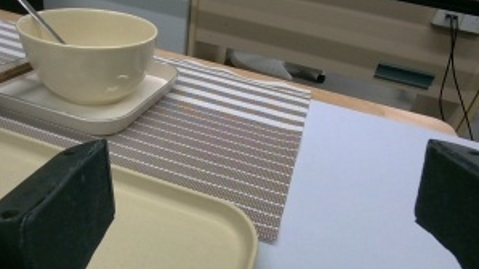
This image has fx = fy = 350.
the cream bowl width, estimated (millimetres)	101
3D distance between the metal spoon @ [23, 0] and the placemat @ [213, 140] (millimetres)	220
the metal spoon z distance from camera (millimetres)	321
